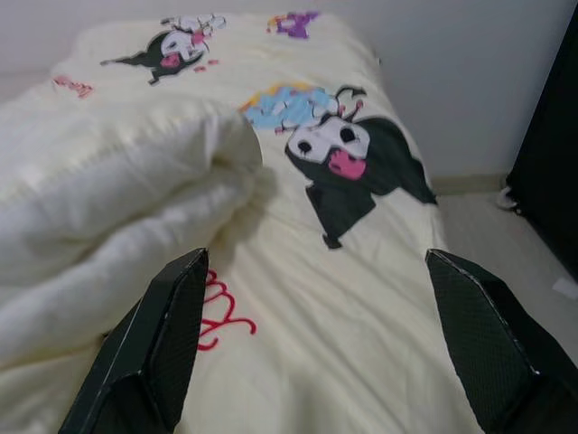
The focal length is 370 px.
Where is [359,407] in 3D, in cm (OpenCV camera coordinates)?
(4.1, 11.1, 21.4)

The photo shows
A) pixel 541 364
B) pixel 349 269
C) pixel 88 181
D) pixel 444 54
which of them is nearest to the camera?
pixel 541 364

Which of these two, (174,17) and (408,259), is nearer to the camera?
(408,259)

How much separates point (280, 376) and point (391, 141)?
26.4 centimetres

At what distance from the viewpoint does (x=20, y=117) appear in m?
0.553

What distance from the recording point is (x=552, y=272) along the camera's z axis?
0.876m

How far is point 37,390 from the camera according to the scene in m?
0.170

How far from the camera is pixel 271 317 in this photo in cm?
25.6

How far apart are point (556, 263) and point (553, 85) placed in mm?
414

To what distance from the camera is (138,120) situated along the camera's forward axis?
0.236 meters

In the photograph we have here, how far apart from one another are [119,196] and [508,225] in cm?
103.7

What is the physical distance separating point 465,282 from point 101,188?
0.619 feet

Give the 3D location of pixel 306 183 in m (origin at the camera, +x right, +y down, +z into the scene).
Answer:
(0.017, -0.031, 0.358)

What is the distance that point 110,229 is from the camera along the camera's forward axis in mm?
212

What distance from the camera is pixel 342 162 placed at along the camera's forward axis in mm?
376

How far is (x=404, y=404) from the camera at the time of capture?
0.716 ft

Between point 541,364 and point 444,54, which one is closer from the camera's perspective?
point 541,364

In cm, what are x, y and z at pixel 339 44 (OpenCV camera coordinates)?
(7.6, -25.8, 55.8)

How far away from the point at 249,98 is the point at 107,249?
1.160ft

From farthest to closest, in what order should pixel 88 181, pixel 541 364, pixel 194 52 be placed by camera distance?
1. pixel 194 52
2. pixel 88 181
3. pixel 541 364

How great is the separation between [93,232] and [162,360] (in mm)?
155

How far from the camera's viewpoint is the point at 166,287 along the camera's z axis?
0.083 metres

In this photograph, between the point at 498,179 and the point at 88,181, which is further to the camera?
the point at 498,179
